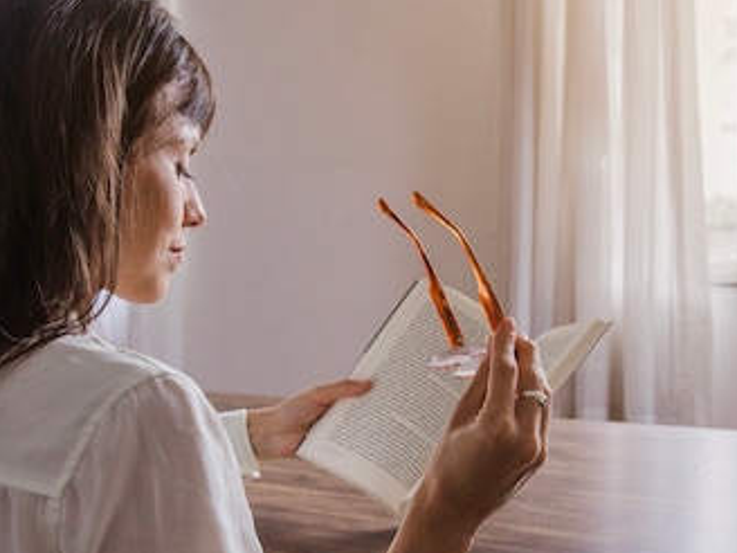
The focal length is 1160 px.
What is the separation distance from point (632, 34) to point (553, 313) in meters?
0.62

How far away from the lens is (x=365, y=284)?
9.95ft

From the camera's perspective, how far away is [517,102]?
259cm

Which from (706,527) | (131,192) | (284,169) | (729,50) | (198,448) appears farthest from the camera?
(284,169)

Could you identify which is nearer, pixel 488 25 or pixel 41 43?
pixel 41 43

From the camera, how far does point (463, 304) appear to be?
3.37 ft

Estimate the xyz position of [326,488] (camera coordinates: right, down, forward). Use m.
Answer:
(-0.04, 0.22, 1.16)

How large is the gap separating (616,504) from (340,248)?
80.7 inches

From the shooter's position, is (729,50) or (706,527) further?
(729,50)

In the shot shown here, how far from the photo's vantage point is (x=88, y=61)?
73cm

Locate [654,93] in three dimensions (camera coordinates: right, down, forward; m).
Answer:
(0.61, -0.39, 2.47)

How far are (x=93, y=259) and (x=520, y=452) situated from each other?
0.96 feet

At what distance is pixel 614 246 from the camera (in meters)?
2.55

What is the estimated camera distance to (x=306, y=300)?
3.11m

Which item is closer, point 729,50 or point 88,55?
point 88,55

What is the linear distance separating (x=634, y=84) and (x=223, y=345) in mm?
1378

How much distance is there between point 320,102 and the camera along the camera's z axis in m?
3.07

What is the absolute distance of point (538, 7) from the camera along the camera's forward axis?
257 centimetres

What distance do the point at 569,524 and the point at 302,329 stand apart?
85.3 inches

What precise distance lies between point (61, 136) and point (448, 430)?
298mm

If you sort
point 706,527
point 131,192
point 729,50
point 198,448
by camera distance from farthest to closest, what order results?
point 729,50 > point 706,527 > point 131,192 > point 198,448

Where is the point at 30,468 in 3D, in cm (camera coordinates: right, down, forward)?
(-19, 11, 65)

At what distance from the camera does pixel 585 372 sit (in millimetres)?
2532
